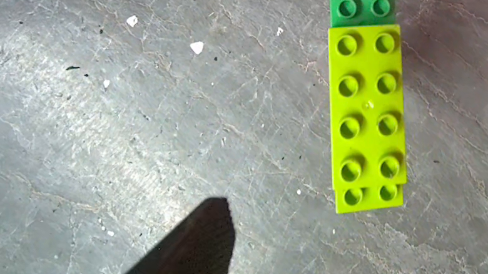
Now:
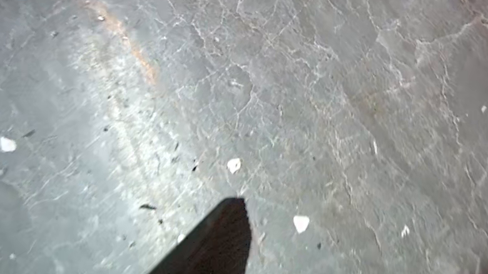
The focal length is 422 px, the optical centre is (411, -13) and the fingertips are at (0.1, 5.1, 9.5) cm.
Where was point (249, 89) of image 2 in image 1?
out of view
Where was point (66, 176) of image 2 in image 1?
out of view
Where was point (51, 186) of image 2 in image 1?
out of view
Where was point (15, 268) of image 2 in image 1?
out of view
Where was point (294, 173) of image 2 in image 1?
[181, 13]
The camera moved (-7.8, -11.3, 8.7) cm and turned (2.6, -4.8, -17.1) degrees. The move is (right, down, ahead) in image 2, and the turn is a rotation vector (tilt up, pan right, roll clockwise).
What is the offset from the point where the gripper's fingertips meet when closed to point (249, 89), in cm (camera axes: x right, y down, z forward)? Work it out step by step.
Same point in image 1: out of view, so can't triangulate
Depth: about 24.2 cm
Right of the camera: about -9.3 cm
Down from the camera: about 5.5 cm
From the fingertips = (right, down, depth) - fingertips = (-9.3, 5.5, 24.2) - (0.1, 5.1, 9.5) = (-9.4, 0.4, 14.7) cm
Between the fingers? no
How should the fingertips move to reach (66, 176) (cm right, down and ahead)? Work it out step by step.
Same point in image 1: out of view, so can't triangulate
Depth: about 22.5 cm
Right of the camera: about -18.5 cm
Down from the camera: about 9.4 cm
From the fingertips = (right, down, depth) - fingertips = (-18.5, 9.4, 22.5) - (0.1, 5.1, 9.5) = (-18.6, 4.3, 13.0) cm
Between the fingers? no
